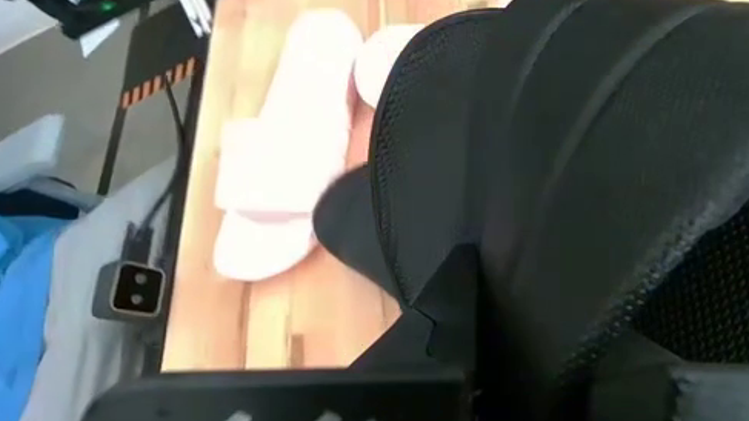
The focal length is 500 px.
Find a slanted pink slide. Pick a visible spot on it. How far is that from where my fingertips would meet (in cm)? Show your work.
Where the fingertips would meet: at (495, 266), depth: about 10.9 cm
Slanted pink slide: at (285, 148), depth: about 38.6 cm
Ahead = object depth - fingertip depth = 38.6 - 10.9 = 27.7 cm
Right of the fingertips: about -13.6 cm
Down from the fingertips: about -4.4 cm
Straight-line distance = sqrt(ahead^2 + right^2 + down^2) = sqrt(27.7^2 + (-13.6)^2 + (-4.4)^2) = 31.2 cm
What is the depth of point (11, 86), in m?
2.679
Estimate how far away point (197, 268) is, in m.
0.453
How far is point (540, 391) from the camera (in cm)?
6.7
